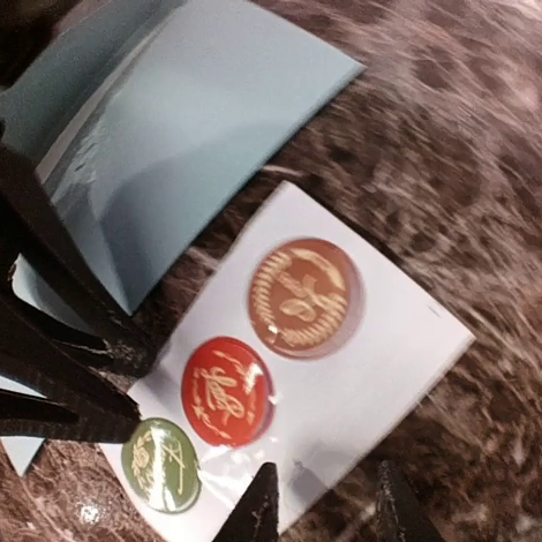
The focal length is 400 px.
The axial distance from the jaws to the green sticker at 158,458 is 13 mm.
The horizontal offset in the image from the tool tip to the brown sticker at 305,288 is 6 mm to the left.
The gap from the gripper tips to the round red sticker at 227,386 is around 38 mm.
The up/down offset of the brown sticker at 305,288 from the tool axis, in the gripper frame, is 38 mm up.
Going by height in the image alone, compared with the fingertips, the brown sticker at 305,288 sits higher.
